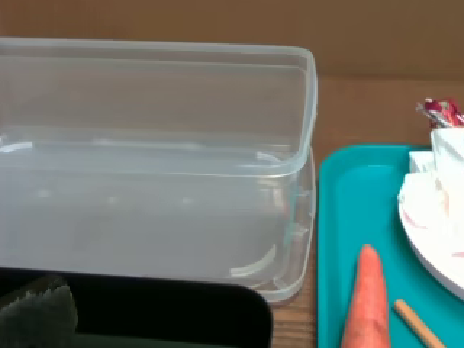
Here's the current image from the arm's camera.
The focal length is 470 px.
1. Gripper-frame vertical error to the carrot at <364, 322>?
5.3 inches down
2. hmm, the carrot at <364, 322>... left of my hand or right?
right
